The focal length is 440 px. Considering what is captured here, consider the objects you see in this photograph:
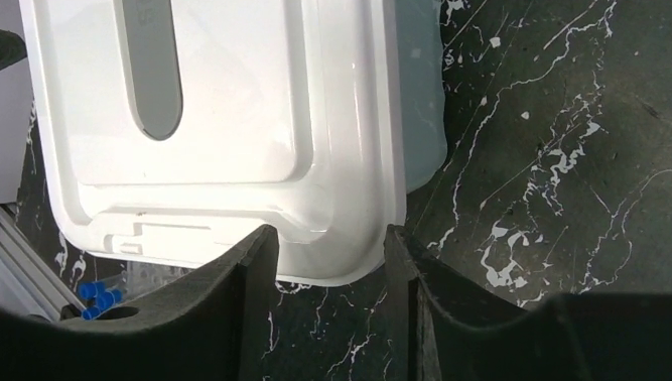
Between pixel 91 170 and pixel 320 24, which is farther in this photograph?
pixel 91 170

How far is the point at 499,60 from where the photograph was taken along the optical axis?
26.2cm

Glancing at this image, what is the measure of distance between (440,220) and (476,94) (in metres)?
0.086

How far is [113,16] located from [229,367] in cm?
16.8

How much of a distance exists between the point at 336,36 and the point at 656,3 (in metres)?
0.188

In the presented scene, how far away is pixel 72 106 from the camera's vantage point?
214 mm

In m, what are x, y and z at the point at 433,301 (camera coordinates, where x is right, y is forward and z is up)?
(0.018, 0.079, -0.020)

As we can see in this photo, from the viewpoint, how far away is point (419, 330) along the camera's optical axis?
0.076m

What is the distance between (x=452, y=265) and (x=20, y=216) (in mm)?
606

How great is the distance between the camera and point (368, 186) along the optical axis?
0.148 m

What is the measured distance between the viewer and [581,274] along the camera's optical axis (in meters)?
0.252

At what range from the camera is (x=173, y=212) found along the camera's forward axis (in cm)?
19.2

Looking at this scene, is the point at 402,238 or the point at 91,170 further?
the point at 91,170

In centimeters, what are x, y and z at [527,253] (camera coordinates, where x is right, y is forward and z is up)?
(11.9, 26.7, -3.9)

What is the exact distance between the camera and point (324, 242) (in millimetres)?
158

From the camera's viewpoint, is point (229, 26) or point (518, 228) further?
point (518, 228)

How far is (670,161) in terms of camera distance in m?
0.223

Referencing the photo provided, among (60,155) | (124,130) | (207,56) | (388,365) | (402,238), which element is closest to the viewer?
(402,238)

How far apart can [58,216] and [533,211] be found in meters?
0.266

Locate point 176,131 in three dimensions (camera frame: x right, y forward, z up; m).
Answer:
(-0.066, 0.182, 0.024)

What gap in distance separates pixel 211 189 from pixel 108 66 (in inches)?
3.01

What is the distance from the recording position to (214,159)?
176 mm

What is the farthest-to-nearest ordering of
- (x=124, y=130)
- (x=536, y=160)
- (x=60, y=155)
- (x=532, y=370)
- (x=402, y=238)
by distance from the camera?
1. (x=536, y=160)
2. (x=60, y=155)
3. (x=124, y=130)
4. (x=402, y=238)
5. (x=532, y=370)
